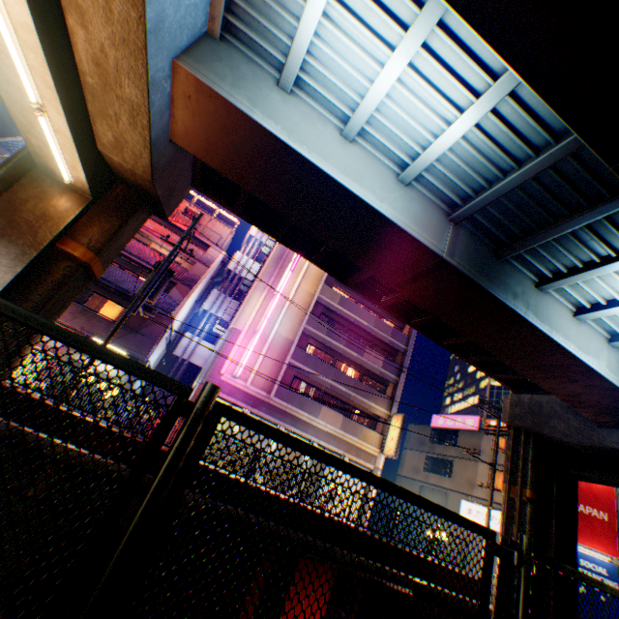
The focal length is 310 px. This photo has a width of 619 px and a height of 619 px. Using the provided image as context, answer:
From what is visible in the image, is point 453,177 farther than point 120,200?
No

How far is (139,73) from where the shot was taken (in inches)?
219

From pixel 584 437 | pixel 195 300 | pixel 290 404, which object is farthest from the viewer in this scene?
pixel 195 300

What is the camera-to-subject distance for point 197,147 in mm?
7699

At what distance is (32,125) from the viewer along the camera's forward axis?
7016mm

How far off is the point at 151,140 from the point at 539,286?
10.8 m

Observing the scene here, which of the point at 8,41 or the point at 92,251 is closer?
the point at 8,41

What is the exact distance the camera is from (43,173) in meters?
8.49

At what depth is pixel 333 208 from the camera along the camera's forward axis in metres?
7.71

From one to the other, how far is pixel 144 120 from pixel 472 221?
8.25 metres

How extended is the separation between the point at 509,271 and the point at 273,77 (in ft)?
25.9

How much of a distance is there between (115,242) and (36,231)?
184 cm

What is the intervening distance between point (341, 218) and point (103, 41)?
18.2ft

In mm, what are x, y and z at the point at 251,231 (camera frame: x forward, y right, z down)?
(31594, -5874, -7948)

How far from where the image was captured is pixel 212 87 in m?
6.22

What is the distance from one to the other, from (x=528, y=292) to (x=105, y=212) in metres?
12.6

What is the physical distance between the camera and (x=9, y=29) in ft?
16.5

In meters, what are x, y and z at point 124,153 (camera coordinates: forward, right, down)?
(7.62, -4.56, -3.85)

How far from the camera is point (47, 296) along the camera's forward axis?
8.15 metres

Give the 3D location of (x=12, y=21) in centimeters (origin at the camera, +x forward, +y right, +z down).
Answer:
(492, -473, -457)

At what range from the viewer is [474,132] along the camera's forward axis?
6.45 meters

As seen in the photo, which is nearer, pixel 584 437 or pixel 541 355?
pixel 541 355

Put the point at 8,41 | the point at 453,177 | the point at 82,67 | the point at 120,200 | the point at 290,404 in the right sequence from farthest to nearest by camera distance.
the point at 290,404
the point at 120,200
the point at 453,177
the point at 82,67
the point at 8,41
